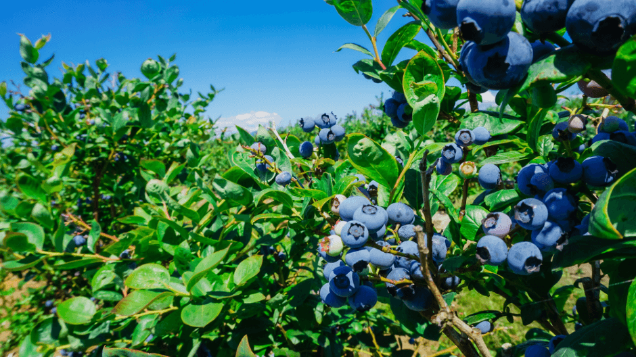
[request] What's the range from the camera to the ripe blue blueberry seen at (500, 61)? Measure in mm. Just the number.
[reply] 96
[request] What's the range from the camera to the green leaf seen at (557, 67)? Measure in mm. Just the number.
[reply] 93
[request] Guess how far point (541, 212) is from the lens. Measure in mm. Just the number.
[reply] 131
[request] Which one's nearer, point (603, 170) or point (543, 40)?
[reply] point (543, 40)
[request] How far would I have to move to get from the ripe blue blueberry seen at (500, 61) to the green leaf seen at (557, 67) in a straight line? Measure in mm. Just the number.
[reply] 13
